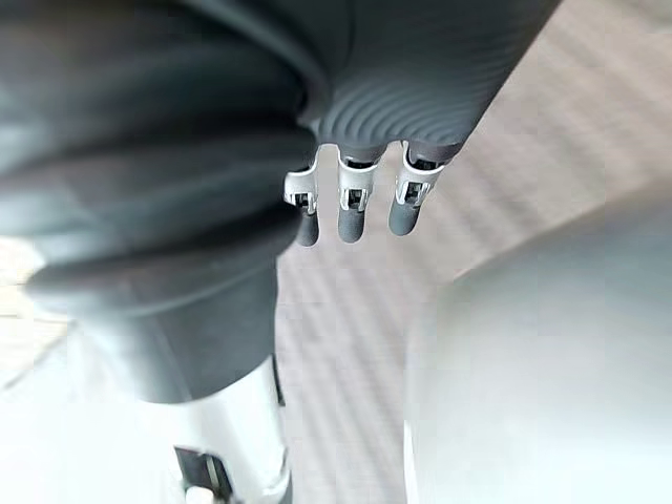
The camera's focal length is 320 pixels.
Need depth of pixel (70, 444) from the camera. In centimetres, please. about 108.5 cm
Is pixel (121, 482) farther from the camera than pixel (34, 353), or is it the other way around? pixel (34, 353)
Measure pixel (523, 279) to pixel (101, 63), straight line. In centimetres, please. about 20.9 cm
